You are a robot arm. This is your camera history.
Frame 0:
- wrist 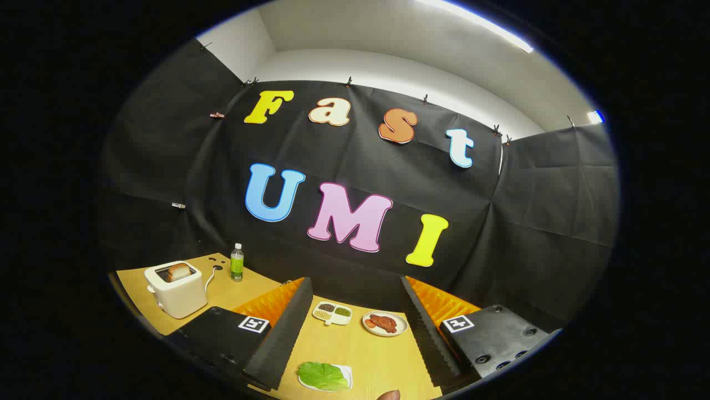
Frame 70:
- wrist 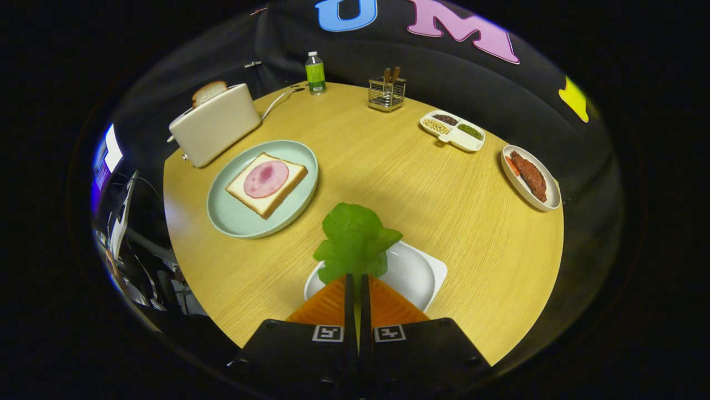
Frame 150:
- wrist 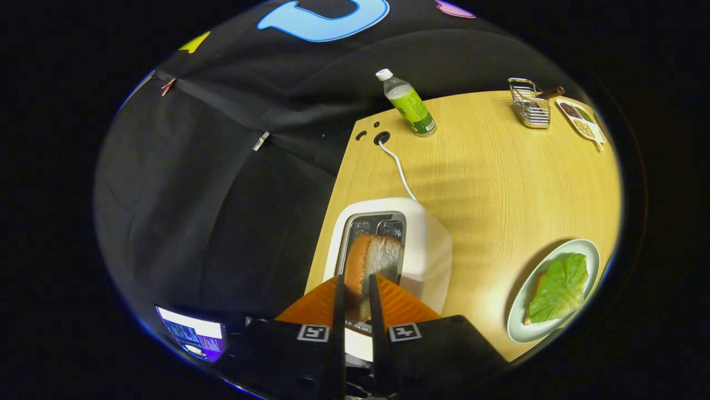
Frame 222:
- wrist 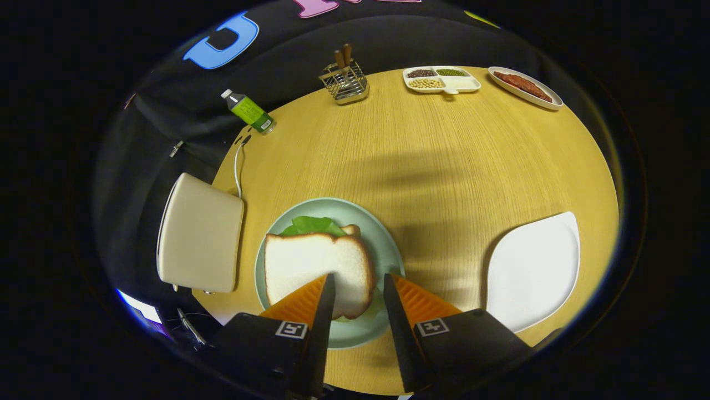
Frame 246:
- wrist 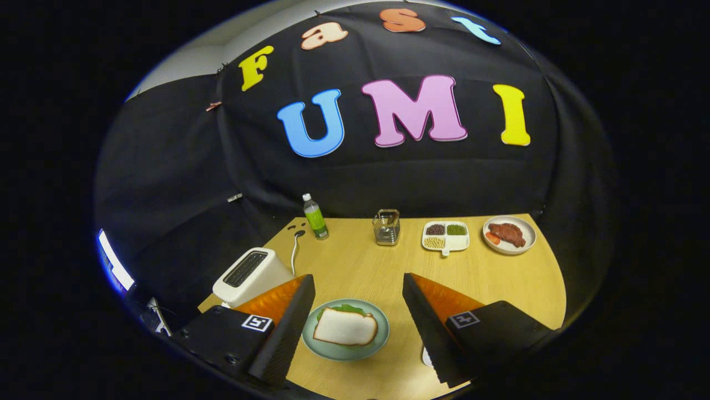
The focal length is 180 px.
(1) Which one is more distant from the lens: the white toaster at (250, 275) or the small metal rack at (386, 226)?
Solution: the small metal rack
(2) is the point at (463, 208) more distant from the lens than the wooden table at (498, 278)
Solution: yes
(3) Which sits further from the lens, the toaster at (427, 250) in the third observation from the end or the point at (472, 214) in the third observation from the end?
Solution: the point at (472, 214) in the third observation from the end
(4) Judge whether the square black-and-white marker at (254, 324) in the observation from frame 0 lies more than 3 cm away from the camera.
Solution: yes
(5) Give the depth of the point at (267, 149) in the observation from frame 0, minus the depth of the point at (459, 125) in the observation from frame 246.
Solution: 36.0 cm
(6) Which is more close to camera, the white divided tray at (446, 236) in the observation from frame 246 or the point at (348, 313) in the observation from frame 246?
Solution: the point at (348, 313) in the observation from frame 246
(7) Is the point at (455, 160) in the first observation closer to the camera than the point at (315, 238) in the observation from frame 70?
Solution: no
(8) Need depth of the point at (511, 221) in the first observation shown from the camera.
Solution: 75.9 cm
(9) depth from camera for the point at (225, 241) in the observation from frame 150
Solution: 56.6 cm
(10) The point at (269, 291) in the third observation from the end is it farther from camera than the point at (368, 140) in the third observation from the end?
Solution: yes
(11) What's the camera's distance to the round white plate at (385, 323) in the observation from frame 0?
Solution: 59.6 cm
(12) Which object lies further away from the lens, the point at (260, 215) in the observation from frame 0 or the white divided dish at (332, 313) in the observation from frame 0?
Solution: the point at (260, 215) in the observation from frame 0
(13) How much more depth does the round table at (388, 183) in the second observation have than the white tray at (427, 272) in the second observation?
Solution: 9.9 cm
